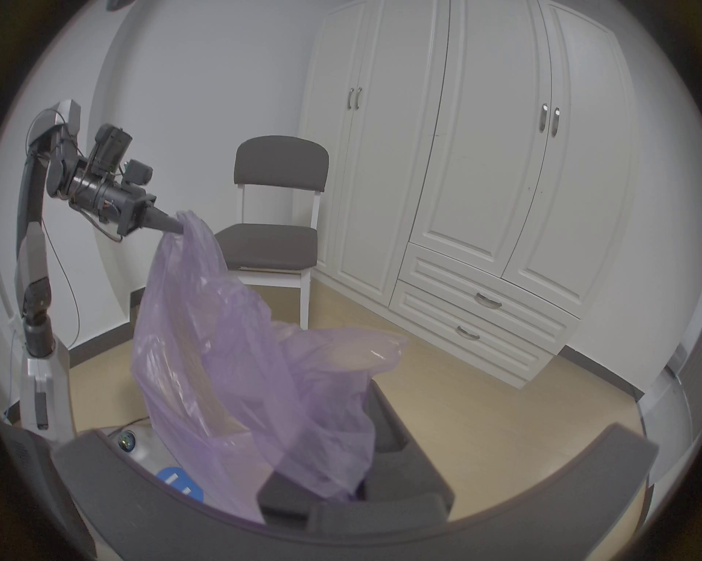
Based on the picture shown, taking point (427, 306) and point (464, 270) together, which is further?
point (427, 306)

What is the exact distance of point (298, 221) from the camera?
3.809ft

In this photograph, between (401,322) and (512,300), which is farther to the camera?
(401,322)

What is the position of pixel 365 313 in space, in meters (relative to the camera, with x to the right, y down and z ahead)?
(0.076, 0.177, 1.043)

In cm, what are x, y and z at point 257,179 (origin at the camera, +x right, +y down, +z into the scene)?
(-37.7, -40.9, 65.8)

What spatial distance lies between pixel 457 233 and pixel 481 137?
1.193 feet

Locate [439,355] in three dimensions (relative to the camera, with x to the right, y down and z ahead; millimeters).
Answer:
(424, 357, 827)

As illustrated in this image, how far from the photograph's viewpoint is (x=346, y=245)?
39.51 inches

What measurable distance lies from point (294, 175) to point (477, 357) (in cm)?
112.6

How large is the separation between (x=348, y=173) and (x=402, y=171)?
280mm

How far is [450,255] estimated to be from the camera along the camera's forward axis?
0.69m

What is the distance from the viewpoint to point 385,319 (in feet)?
3.34

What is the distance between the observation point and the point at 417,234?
2.462 ft

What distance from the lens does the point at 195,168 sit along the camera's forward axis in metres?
0.71

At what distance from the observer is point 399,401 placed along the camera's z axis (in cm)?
60.9

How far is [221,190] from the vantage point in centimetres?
88.1

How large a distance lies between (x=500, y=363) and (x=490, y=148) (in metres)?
0.88

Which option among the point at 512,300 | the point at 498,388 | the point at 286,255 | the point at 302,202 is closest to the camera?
the point at 286,255

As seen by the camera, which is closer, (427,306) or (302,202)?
(427,306)

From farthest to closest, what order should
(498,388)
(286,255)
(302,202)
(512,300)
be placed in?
(302,202) → (498,388) → (512,300) → (286,255)

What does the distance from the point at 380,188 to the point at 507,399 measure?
3.652ft

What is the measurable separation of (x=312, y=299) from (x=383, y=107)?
101.8 centimetres

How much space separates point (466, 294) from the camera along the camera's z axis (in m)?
0.70
